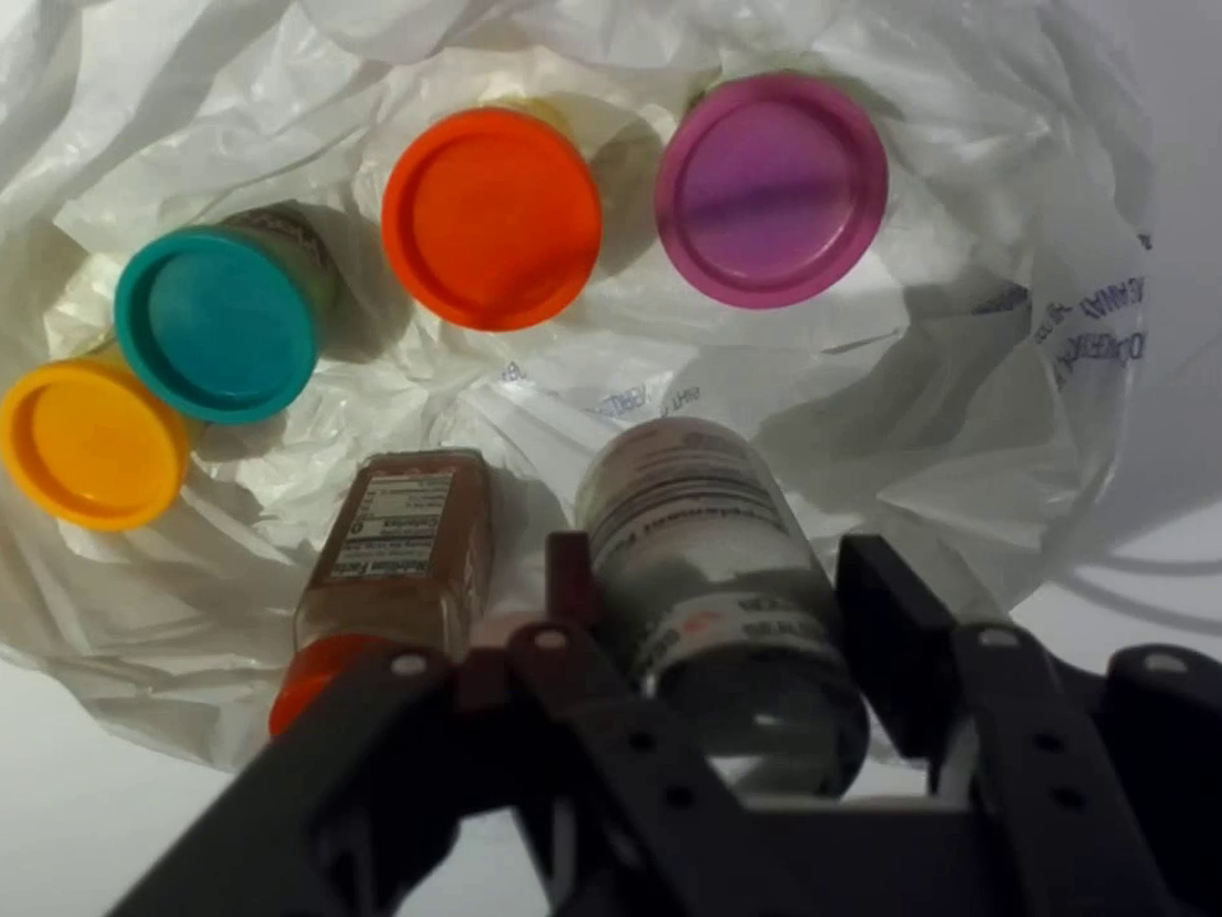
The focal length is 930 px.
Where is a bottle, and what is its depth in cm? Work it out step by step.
Position in the image: (406, 558)
Edges: (313, 570), (469, 629)
Size in pixels = √((469 - 313)² + (629 - 570)²) = 167 px
Physical size ≈ 4.6 cm
Depth = focal length · physical size / size in pixels = 930 · 4.6 / 167 = 25.6 cm
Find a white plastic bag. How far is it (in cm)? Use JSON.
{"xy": [920, 392], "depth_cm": 27.7}
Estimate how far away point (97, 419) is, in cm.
25.5
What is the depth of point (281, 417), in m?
0.302
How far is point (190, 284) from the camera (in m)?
0.233
